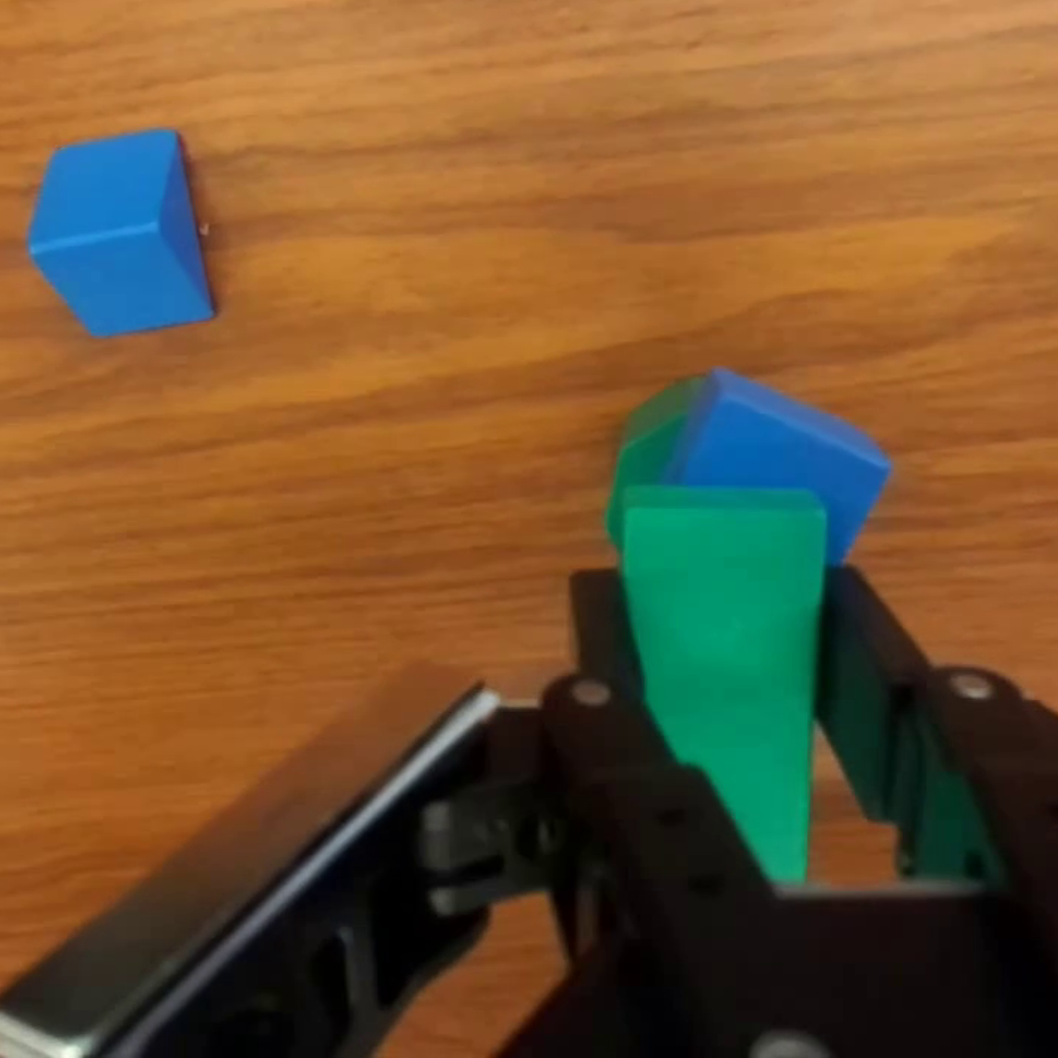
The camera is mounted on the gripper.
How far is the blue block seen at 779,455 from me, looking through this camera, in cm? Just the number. 17.5
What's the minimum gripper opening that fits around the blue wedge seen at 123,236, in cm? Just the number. 3.4
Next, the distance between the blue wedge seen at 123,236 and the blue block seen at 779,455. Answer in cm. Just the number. 14.0
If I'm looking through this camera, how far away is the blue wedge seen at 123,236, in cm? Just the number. 22.1
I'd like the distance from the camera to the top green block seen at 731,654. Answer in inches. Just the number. 6.3
